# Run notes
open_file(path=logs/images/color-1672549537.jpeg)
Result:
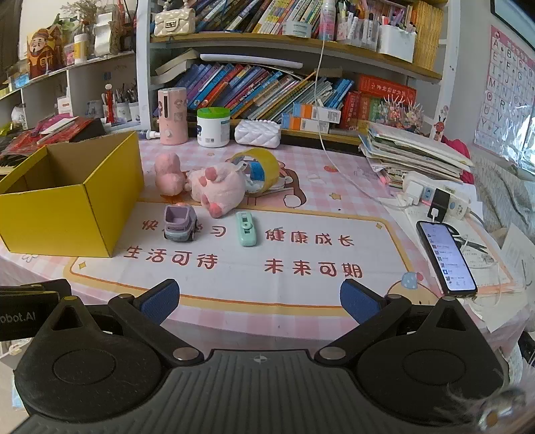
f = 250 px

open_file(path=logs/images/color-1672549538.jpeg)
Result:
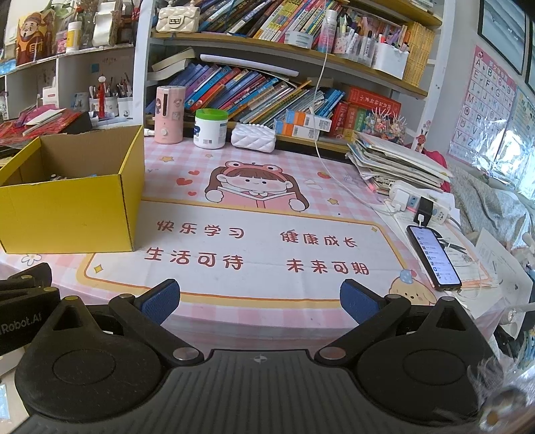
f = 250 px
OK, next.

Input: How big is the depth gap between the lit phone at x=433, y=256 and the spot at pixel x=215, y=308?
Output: Around 118 millimetres, I think.
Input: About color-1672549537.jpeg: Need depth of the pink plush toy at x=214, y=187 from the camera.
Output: 391 millimetres or so.
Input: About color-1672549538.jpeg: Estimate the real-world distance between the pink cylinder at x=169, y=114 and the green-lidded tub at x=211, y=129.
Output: I get 131 millimetres.
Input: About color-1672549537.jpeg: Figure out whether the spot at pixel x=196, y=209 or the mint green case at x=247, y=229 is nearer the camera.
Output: The mint green case at x=247, y=229 is nearer the lens.
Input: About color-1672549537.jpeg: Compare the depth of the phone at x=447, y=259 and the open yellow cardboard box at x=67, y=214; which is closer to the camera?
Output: Pretty sure it's the open yellow cardboard box.
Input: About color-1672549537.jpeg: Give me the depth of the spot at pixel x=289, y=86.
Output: It's roughly 717 millimetres from the lens.
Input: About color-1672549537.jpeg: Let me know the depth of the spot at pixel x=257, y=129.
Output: Maybe 663 millimetres.
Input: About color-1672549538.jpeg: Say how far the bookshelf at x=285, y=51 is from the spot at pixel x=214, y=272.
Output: Close to 725 millimetres.
